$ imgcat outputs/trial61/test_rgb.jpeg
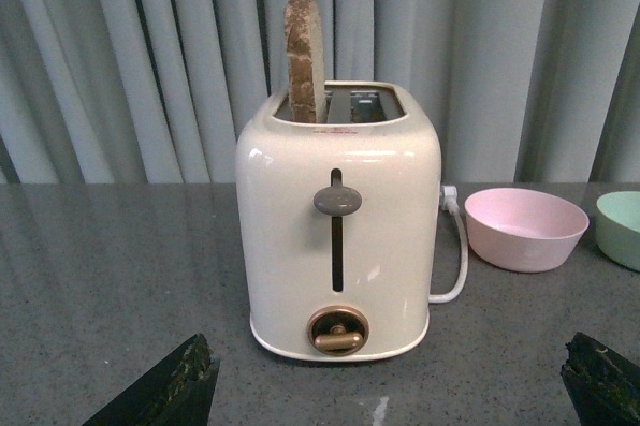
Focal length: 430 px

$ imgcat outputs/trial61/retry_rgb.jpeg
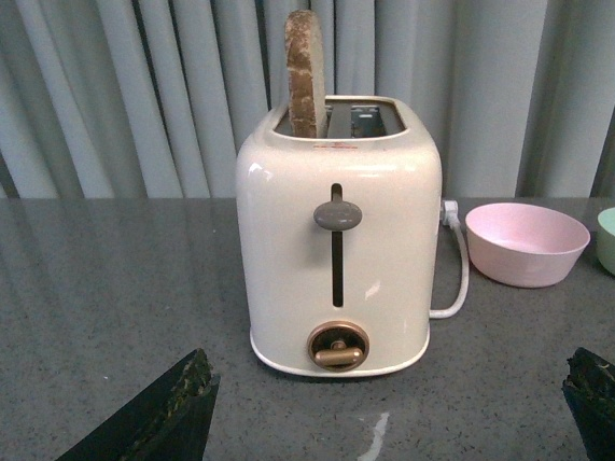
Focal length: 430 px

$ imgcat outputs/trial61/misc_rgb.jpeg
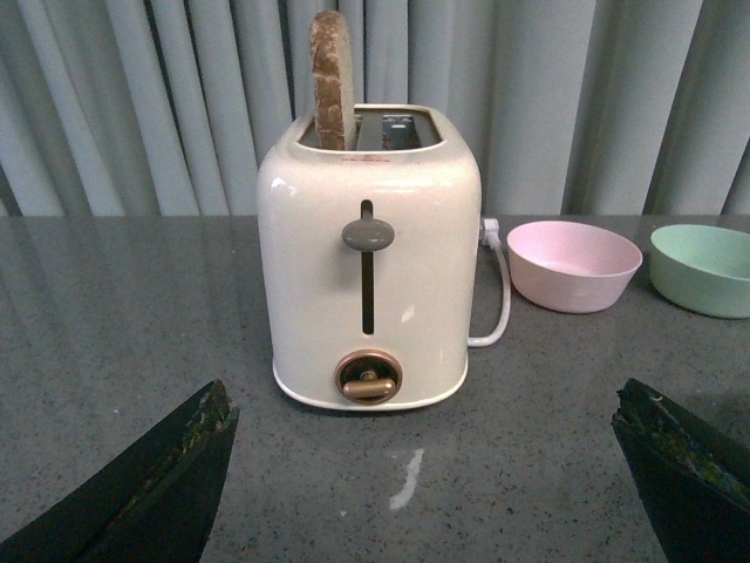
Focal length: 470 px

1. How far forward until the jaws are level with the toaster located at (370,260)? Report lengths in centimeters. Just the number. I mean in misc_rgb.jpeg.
13.1
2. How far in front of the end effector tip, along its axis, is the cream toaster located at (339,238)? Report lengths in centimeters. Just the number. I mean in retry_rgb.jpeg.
13.0
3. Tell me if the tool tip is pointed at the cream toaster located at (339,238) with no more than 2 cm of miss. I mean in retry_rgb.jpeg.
No.
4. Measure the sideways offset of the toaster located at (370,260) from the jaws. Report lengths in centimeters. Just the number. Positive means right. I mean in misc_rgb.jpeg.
-1.0
